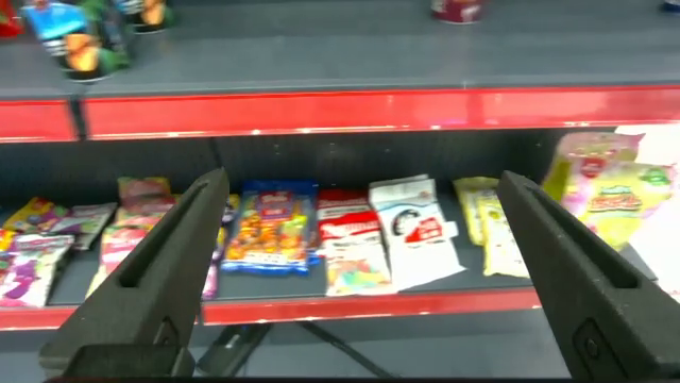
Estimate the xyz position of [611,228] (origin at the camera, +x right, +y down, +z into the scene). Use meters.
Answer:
(0.513, 0.057, 0.659)

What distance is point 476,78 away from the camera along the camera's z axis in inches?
14.07

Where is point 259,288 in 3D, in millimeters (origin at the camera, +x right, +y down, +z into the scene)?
(-148, 168, 648)

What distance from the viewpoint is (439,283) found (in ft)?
2.175

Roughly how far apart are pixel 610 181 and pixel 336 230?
50.3 centimetres

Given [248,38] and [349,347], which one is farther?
[349,347]

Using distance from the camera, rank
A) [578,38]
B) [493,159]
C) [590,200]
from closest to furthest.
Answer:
[578,38], [590,200], [493,159]

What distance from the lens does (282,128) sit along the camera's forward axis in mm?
352

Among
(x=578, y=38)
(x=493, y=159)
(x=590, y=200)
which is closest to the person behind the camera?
(x=578, y=38)

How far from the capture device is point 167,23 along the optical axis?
476 mm

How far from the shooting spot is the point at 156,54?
416 millimetres

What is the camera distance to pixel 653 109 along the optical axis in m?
0.362

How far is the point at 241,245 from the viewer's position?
26.80 inches

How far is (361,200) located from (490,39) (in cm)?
41.0

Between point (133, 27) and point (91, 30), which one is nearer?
point (91, 30)

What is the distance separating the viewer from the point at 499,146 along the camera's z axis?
2.584 feet

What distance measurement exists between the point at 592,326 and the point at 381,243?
0.603 meters

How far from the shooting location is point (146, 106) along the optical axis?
1.129 ft

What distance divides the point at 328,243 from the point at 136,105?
0.423 meters

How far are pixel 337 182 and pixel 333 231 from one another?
0.564ft

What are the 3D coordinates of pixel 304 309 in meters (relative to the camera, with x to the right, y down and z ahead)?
(-0.065, 0.205, 0.647)

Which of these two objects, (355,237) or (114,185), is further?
(114,185)

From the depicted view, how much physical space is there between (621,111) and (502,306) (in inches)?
17.22
